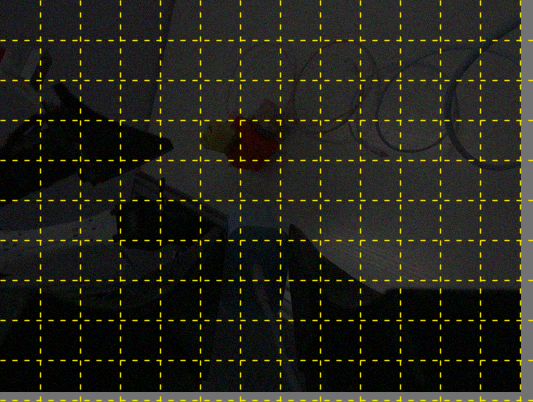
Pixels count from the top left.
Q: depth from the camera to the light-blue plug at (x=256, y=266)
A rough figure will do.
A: 13 centimeters.
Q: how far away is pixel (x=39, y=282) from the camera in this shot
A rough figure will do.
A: 73 centimeters.
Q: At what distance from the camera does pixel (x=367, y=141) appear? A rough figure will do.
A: 41 centimeters.
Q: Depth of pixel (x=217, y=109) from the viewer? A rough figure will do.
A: 63 centimeters.
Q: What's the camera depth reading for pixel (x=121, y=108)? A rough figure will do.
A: 78 centimeters.
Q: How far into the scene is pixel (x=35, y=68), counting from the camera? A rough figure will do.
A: 32 centimeters.
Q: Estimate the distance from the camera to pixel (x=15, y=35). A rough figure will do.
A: 61 centimeters.
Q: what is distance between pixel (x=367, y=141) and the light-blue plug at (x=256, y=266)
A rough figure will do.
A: 32 centimeters.
